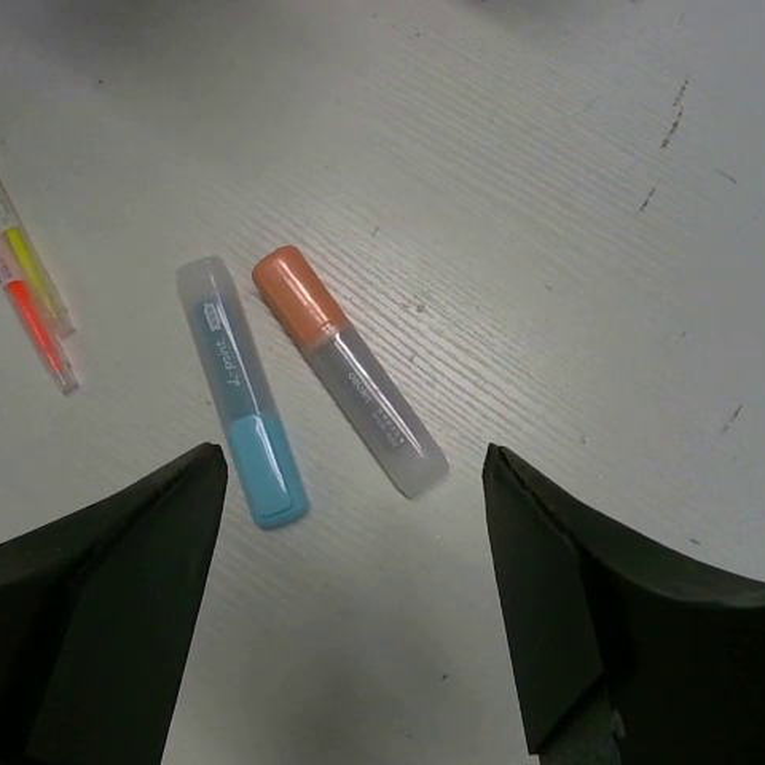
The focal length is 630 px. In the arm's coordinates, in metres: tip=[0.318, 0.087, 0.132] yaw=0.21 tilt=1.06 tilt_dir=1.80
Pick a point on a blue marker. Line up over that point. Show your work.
Blue marker: at (257, 439)
Where the gripper would land: (369, 479)
Error right in the image: about -0.046 m
Error up in the image: about 0.015 m
Image right, in the arm's axes = (cos(yaw), sin(yaw)) = (cos(0.21), sin(0.21)) = (0.978, 0.208)
Image up, in the arm's axes = (-sin(yaw), cos(yaw)) = (-0.208, 0.978)
Move = error right * image right + error up * image up = -0.046 * (0.978, 0.208) + 0.015 * (-0.208, 0.978) = (-0.048, 0.005) m
New position = tip + move = (0.318, 0.087) + (-0.048, 0.005) = (0.270, 0.092) m
Distance to move = sqrt((-0.048)^2 + 0.005^2) = 0.048 m
Lined up to begin with (within 0.02 m)? 0.048 >= 0.02, so no
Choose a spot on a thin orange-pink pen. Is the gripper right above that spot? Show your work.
Thin orange-pink pen: at (2, 262)
Where the gripper would land: (369, 479)
Error right in the image: about -0.170 m
Error up in the image: about 0.095 m
Image right, in the arm's axes = (cos(yaw), sin(yaw)) = (cos(0.21), sin(0.21)) = (0.978, 0.208)
Image up, in the arm's axes = (-sin(yaw), cos(yaw)) = (-0.208, 0.978)
Move = error right * image right + error up * image up = -0.170 * (0.978, 0.208) + 0.095 * (-0.208, 0.978) = (-0.186, 0.058) m
New position = tip + move = (0.318, 0.087) + (-0.186, 0.058) = (0.132, 0.145) m
Distance to move = sqrt((-0.186)^2 + 0.058^2) = 0.195 m
Lined up (within 0.02 m)? 0.195 >= 0.02, so no
